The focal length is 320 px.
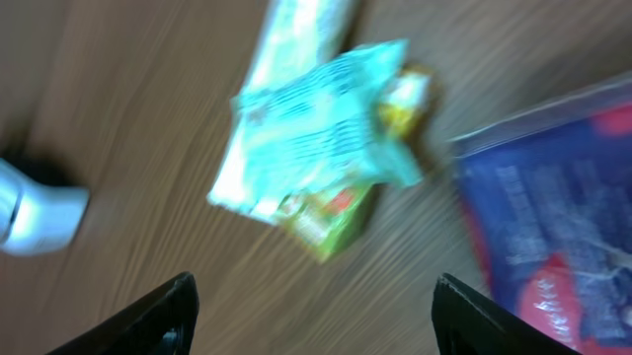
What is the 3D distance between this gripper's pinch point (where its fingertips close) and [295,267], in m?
0.197

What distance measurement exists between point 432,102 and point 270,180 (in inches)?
4.86

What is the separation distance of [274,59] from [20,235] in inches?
15.94

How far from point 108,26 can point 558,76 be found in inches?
16.96

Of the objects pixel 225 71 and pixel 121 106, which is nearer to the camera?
pixel 225 71

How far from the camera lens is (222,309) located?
0.332 metres

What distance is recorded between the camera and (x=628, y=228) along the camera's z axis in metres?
0.141

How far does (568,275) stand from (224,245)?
0.271 metres

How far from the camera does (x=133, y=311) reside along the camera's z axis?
70mm

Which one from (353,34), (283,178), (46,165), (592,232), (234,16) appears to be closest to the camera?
(592,232)

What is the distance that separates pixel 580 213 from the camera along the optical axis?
5.82 inches

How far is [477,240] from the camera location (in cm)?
17.4

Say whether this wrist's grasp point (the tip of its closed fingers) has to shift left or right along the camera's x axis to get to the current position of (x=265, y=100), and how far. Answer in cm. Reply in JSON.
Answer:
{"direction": "left", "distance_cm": 3.2}

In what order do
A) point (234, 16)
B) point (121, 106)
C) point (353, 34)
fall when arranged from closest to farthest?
point (353, 34) → point (234, 16) → point (121, 106)

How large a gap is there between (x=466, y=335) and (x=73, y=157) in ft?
1.633

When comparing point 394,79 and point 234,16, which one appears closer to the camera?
point 394,79

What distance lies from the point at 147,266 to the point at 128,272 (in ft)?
0.129

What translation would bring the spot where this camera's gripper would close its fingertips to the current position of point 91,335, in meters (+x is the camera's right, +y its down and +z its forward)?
(-0.042, -0.004, -0.035)

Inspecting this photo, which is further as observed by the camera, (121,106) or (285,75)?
(121,106)

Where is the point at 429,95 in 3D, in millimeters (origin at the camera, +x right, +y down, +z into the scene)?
(80, -56, 220)

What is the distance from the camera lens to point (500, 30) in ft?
0.650

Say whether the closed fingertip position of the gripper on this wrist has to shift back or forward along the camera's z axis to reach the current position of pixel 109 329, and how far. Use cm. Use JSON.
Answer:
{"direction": "back", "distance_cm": 3.2}

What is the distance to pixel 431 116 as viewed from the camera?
0.726ft

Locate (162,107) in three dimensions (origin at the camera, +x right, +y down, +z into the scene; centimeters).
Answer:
(-15.9, -7.2, 33.8)

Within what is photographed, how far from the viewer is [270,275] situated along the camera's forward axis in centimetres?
29.9

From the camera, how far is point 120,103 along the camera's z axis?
366 millimetres

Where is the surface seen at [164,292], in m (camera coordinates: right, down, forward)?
(-0.037, 0.029, 0.079)
